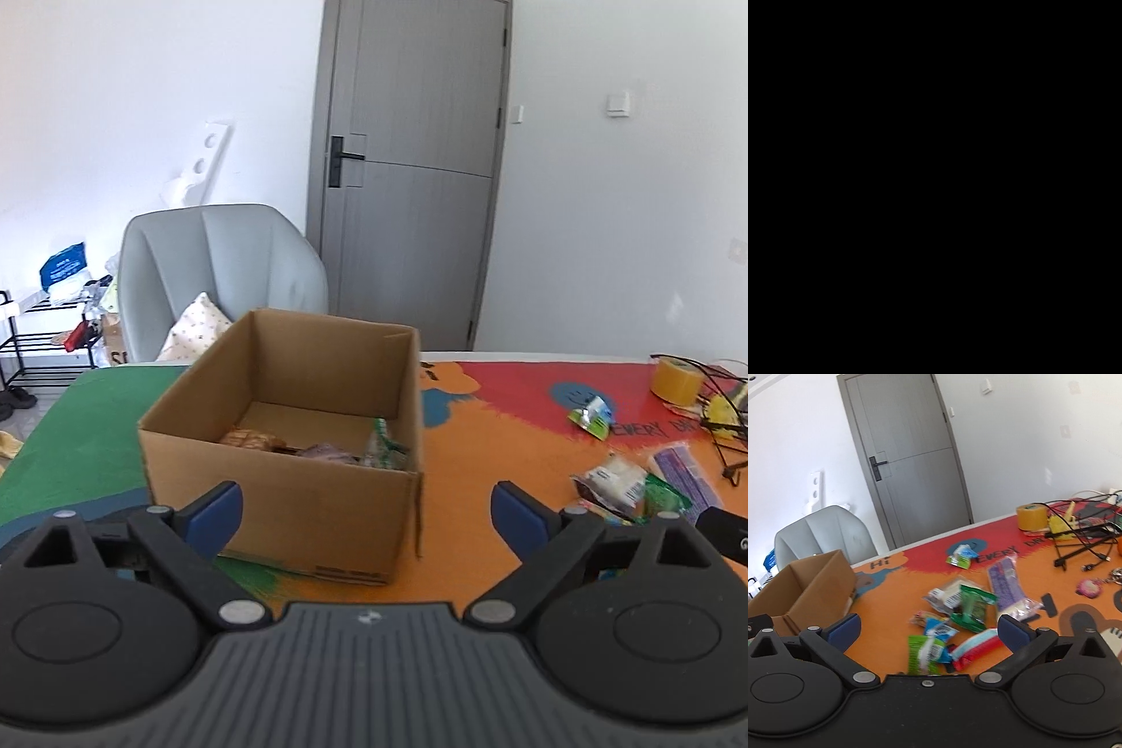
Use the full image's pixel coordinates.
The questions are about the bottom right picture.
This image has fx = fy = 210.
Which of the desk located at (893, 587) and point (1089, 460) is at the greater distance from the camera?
Point (1089, 460).
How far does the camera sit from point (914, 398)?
146.7 cm.
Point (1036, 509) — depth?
44.1 cm.
